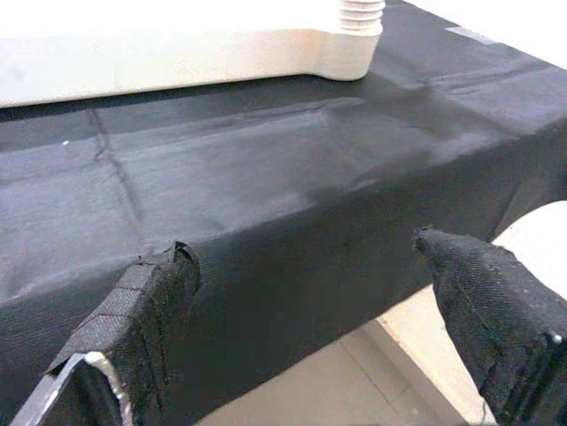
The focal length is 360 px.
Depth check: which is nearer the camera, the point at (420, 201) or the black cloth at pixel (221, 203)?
the black cloth at pixel (221, 203)
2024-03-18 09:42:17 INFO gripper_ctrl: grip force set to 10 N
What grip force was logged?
The logged grip force was 10 N.
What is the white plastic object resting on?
The black-covered surface
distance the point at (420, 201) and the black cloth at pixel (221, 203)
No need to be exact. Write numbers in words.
twelve centimetres
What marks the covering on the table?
Creases and wrinkles
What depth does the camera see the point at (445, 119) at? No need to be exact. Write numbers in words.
twenty-five centimetres
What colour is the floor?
The floor is beige.
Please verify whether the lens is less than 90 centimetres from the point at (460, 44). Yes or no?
yes
